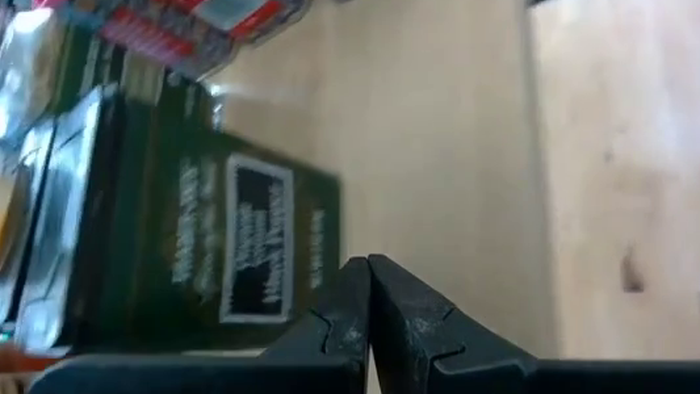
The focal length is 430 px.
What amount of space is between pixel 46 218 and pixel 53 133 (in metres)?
0.025

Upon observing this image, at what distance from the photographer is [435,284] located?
115 millimetres

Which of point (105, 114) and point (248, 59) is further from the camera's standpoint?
point (248, 59)

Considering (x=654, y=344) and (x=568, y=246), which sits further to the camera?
(x=568, y=246)

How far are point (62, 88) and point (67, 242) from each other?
3.70 inches

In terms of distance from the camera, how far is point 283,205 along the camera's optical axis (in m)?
0.122

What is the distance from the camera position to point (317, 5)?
0.180 metres

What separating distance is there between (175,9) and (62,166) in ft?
0.375

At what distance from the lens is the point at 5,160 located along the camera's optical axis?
138 mm

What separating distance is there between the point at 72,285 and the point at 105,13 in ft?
0.476

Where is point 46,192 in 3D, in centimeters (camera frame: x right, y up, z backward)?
(-7.8, 0.1, -10.5)

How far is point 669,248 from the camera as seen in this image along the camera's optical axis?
20.5 cm

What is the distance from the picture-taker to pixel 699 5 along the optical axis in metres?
0.222

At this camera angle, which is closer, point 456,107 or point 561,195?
point 456,107

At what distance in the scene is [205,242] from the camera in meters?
0.103

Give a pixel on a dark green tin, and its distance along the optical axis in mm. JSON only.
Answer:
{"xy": [198, 234], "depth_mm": 102}

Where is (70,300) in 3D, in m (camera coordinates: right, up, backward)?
(-0.057, -0.021, -0.083)

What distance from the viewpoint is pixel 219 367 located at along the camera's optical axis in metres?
0.035
